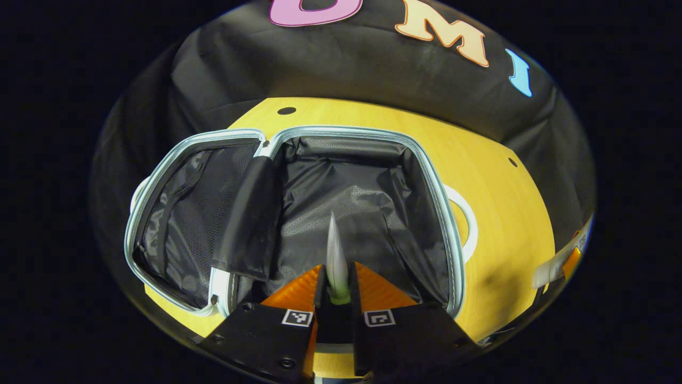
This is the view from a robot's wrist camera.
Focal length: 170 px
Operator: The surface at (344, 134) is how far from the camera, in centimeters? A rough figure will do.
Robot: 25 cm
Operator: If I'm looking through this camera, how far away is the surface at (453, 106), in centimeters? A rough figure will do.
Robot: 43 cm
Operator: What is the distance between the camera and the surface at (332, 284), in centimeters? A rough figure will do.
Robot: 11 cm
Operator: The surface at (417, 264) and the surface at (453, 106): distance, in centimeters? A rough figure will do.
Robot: 60 cm
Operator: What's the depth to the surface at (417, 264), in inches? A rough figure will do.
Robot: 7 in
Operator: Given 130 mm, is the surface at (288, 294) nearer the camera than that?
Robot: yes
